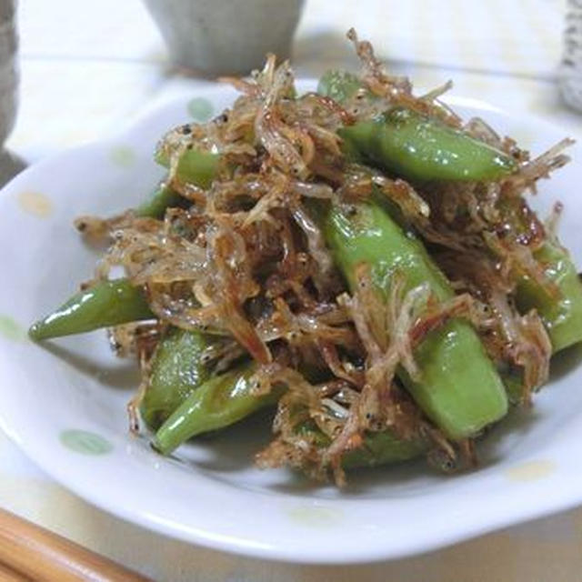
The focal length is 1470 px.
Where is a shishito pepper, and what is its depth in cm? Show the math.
Location: (444, 347)
Endpoints: (351, 205), (486, 424)
Span in the image = √((486 - 351)² + (424 - 205)²) = 257 px
True span ≈ 5.5 cm
Distance = focal length × true span / span in the image = 1470 × 5.5 / 257 = 31.5 cm
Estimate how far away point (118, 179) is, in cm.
40.1
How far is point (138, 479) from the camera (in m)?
0.293
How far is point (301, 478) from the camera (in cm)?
32.1
